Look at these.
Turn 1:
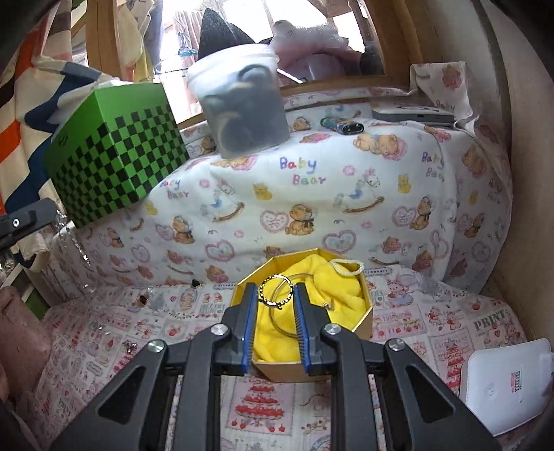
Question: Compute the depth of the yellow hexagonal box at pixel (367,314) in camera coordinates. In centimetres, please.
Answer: Roughly 12.9 cm from the viewpoint.

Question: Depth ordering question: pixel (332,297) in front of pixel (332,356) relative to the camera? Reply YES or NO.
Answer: NO

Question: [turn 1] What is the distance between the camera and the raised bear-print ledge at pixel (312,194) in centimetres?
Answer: Around 18.1 cm.

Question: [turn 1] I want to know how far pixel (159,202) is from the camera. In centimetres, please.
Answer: I'd estimate 20.5 cm.

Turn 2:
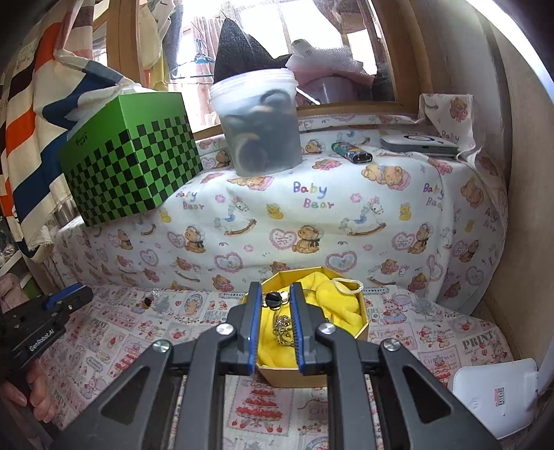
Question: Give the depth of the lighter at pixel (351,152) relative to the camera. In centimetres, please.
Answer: Somewhere near 19.5 cm.

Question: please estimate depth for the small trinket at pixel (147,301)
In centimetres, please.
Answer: 26.9 cm.

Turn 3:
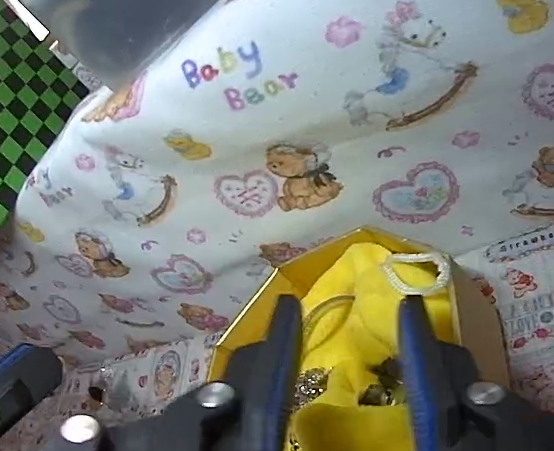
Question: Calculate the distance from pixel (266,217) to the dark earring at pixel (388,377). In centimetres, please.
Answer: Roughly 8.7 cm.

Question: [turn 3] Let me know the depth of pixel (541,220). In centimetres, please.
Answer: Looks like 17.7 cm.

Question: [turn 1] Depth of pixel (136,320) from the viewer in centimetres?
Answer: 23.3 cm.

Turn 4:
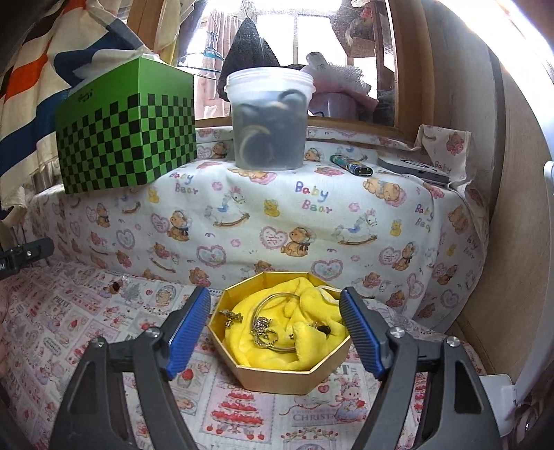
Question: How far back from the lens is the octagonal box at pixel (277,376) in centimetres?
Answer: Close to 12.1 cm.

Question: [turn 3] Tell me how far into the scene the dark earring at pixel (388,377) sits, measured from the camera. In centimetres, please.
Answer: Maybe 15.4 cm.

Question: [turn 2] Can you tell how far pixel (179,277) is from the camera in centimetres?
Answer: Close to 28.5 cm.

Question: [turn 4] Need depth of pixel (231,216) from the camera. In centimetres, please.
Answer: 21.1 cm, roughly.

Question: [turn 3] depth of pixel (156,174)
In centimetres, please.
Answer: It's about 19.5 cm away.

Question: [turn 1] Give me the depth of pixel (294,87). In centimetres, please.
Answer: It's 25.9 cm away.

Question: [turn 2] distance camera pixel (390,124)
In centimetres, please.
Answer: The depth is 23.5 cm.

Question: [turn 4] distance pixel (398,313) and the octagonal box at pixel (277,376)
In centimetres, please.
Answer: 20.6 cm or so.

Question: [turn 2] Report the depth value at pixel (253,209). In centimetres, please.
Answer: 20.8 cm or so.

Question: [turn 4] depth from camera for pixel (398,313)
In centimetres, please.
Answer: Close to 24.1 cm.

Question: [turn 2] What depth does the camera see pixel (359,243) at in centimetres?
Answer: 21.1 cm or so.

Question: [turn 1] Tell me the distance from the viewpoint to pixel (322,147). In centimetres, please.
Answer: The camera is 16.2 cm from pixel (322,147).

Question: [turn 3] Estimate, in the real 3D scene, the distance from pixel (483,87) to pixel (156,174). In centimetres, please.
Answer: 13.7 cm or so.

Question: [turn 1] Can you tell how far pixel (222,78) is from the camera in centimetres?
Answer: Depth: 14.4 cm.

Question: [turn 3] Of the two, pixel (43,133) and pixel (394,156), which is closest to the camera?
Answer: Pixel (394,156) is closer.

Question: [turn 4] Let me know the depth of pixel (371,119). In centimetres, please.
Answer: 35.1 cm or so.

